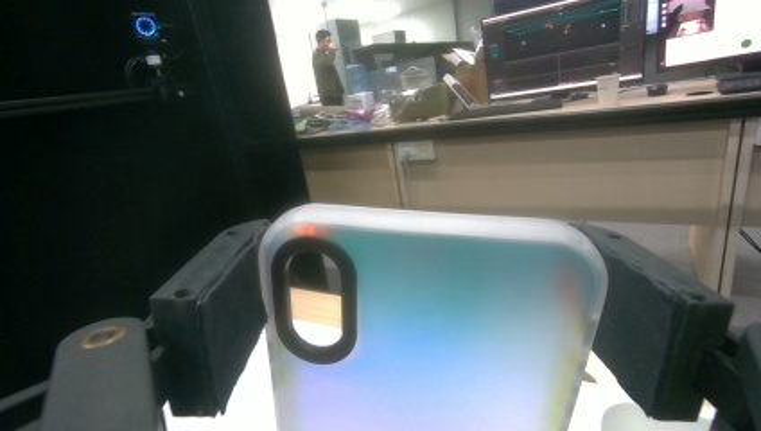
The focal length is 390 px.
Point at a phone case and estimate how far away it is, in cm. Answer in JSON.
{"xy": [474, 290], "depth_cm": 8.1}
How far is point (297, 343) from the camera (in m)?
0.089
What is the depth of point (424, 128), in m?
1.565
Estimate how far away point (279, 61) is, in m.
1.325
